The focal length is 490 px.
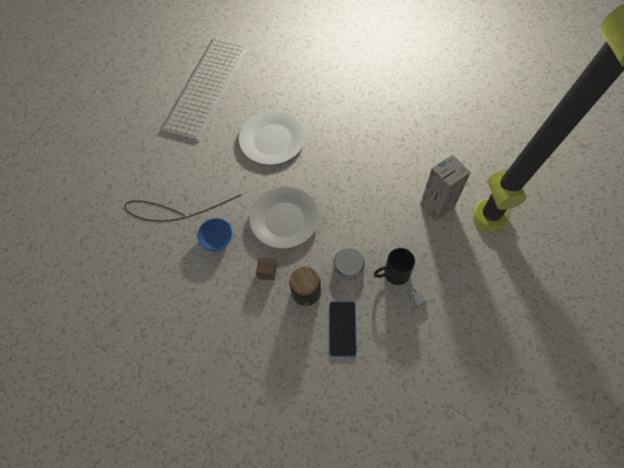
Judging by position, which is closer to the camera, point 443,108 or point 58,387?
point 58,387

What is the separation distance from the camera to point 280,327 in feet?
4.256

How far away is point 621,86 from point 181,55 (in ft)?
4.838

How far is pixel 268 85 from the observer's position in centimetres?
166.0

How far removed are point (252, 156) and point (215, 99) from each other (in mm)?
264

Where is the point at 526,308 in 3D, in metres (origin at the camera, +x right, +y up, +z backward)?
(0.560, -0.195, -1.292)

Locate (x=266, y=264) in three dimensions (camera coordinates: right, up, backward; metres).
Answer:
(-0.122, -0.083, -1.325)

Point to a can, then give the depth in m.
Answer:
(348, 263), 1.329 m

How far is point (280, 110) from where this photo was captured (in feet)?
5.201

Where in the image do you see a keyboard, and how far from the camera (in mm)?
[206,89], 1641 mm

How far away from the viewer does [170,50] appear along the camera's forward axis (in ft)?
5.739

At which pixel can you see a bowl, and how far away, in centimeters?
(214,234), 141.9 centimeters

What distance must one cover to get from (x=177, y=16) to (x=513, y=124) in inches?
49.16

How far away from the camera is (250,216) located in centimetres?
141.6

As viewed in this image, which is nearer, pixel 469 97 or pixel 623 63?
pixel 623 63

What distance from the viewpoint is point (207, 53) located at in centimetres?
171.7

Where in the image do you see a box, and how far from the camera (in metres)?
[445, 186], 1.262 metres

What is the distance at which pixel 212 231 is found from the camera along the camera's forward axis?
142.0cm

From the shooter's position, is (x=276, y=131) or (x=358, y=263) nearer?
(x=358, y=263)

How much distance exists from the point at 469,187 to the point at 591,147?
0.406 m

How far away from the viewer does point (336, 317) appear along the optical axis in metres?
1.294
